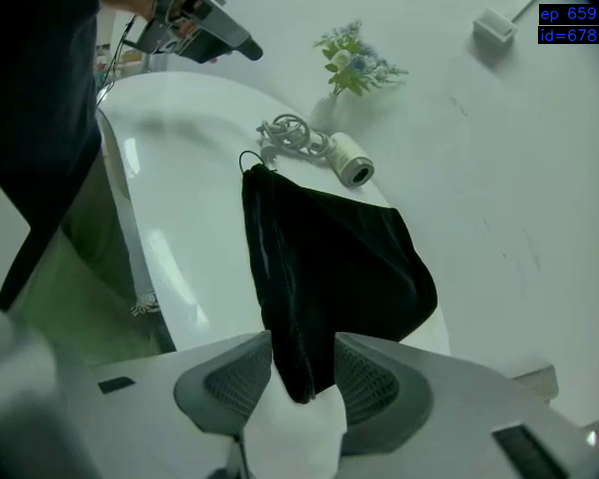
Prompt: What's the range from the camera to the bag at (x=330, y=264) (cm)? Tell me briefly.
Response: 19.8 centimetres, roughly.

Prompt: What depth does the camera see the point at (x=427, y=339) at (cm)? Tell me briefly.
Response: 21.8 centimetres from the camera.

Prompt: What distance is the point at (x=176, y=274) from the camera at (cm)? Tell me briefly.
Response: Around 12.1 centimetres.

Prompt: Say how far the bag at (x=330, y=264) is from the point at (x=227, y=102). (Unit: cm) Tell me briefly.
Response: Estimated: 46.9 centimetres.

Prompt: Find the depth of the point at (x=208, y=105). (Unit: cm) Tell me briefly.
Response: Close to 29.9 centimetres.

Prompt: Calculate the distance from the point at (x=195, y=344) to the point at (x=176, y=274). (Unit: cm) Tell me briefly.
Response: Estimated: 6.0 centimetres.

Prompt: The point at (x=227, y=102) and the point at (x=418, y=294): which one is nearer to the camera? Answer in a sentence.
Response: The point at (x=418, y=294) is in front.

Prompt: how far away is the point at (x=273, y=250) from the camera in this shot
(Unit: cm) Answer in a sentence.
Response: The depth is 16.7 centimetres.

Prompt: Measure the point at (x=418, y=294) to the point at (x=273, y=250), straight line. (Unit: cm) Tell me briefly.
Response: Approximately 25.1 centimetres.

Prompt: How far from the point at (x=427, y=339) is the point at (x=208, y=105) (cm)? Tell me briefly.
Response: Roughly 64.7 centimetres.

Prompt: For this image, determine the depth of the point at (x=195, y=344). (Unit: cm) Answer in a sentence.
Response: Its depth is about 10.0 centimetres.

